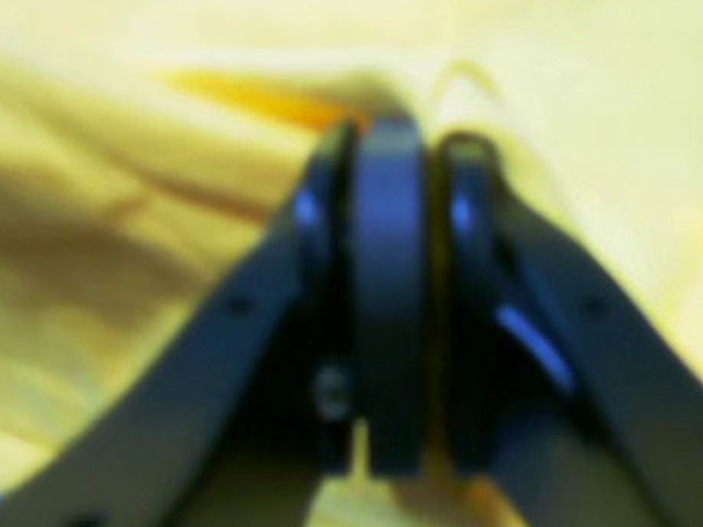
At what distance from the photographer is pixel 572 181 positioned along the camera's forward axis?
19.0cm

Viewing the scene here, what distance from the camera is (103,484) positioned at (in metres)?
0.064

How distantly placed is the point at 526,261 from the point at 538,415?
17 millimetres

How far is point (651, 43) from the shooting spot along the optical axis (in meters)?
0.192

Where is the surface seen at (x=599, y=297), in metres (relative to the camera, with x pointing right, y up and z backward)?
(0.025, -0.003, -0.083)

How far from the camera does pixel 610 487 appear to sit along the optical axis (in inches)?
2.70

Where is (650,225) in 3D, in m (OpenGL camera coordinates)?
(0.069, 0.009, -0.187)

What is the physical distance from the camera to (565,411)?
77 millimetres

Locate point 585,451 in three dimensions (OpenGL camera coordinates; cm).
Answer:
(2.1, -1.6, -7.3)

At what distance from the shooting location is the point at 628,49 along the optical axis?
19.2 centimetres

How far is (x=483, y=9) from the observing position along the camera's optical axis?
0.199 metres

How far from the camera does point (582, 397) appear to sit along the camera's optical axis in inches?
2.88

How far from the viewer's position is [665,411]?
68mm
